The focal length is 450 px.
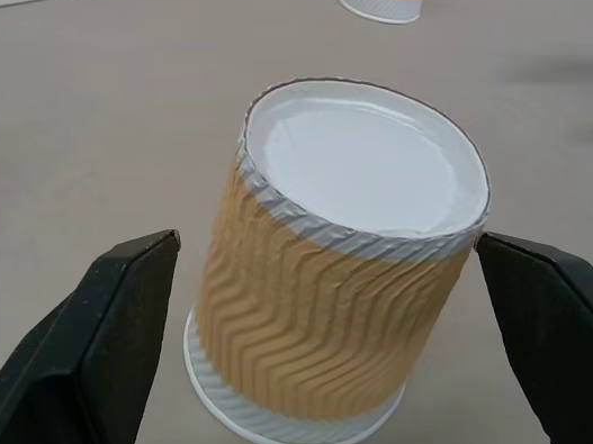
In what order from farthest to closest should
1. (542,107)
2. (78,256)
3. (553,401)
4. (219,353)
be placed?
1. (542,107)
2. (78,256)
3. (219,353)
4. (553,401)

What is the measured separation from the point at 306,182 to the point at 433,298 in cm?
3.8

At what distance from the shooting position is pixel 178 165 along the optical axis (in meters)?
0.195

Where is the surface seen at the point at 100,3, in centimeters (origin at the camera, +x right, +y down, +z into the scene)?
(-13.1, -14.7, 29.1)

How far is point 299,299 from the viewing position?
91 millimetres

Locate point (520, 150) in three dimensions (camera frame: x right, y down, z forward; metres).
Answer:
(0.127, -0.041, 0.253)

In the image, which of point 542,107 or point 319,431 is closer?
point 319,431

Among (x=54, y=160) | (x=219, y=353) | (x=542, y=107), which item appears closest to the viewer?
(x=219, y=353)

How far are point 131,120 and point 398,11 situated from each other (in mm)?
242

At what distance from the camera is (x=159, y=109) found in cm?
22.0

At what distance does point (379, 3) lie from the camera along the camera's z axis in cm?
34.4

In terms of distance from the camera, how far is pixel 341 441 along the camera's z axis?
0.126 metres

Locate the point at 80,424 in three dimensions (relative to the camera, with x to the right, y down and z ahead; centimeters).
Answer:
(-3.0, 2.8, 6.1)

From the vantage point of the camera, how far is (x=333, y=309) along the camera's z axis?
91 millimetres

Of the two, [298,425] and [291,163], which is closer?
[291,163]

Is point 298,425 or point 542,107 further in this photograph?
point 542,107

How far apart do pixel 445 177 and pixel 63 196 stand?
0.144 meters

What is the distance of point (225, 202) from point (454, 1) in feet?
1.341

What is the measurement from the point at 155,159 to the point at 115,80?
6.9 cm

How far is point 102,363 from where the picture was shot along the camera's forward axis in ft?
0.204

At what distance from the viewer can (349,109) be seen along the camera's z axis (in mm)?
110

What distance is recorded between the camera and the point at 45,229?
15.9 cm

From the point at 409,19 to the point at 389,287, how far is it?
1.088 feet
